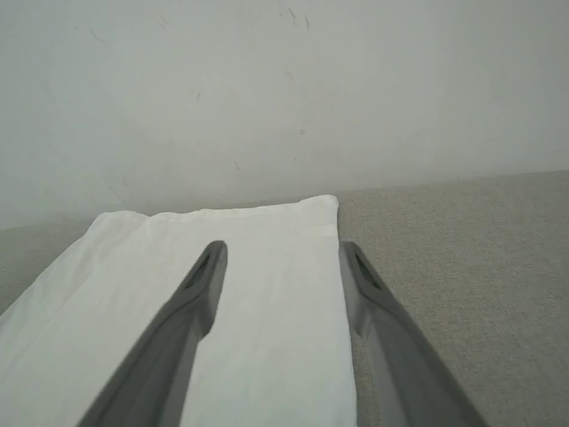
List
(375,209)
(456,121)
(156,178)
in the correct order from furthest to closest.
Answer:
(156,178) → (456,121) → (375,209)

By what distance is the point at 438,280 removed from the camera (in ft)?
0.793

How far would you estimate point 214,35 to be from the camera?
396 mm

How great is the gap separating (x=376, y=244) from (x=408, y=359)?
0.234 metres

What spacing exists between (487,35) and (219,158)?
0.435 metres

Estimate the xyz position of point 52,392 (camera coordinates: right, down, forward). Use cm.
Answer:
(-17.3, 13.4, 21.0)

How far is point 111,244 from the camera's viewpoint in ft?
1.174

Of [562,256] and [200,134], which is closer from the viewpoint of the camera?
[562,256]

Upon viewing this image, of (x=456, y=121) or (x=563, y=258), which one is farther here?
(x=456, y=121)

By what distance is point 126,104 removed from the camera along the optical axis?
0.464 m

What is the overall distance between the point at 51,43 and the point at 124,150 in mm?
182

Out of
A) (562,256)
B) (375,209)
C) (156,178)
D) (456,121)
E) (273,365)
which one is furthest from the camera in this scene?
(156,178)

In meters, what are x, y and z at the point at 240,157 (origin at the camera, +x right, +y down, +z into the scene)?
(-0.077, -0.099, 0.516)

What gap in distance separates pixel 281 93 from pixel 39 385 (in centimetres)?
42.8

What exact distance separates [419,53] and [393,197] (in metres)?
0.212

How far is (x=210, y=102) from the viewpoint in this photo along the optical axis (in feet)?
1.494

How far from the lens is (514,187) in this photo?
1.111 feet

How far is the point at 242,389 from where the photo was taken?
0.631ft

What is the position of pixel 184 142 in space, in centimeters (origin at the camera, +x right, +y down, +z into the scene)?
(-17.2, -12.2, 50.2)

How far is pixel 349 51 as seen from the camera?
0.400 m

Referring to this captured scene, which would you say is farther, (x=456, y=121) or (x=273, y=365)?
(x=456, y=121)

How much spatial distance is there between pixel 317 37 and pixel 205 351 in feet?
1.302

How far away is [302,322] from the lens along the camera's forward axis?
0.226 m
